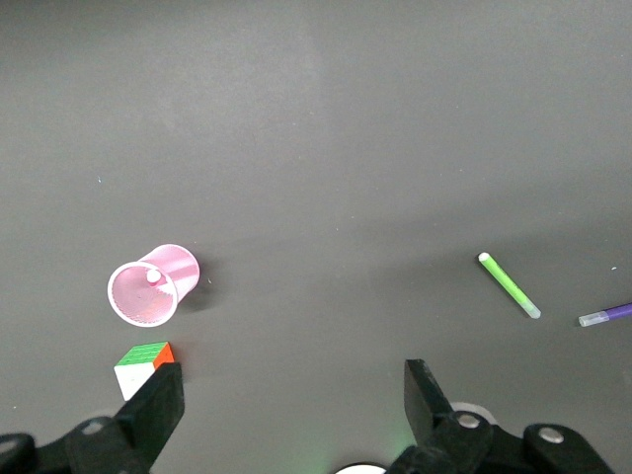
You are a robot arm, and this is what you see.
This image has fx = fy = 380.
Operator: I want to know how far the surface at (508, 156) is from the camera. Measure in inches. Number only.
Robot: 20.2
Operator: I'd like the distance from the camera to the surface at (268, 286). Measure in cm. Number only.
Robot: 57.9
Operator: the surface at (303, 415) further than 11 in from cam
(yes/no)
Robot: yes
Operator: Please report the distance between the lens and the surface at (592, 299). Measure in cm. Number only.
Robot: 56.1
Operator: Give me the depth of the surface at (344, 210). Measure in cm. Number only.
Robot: 54.3
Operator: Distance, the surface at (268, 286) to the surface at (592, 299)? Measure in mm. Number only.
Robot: 483
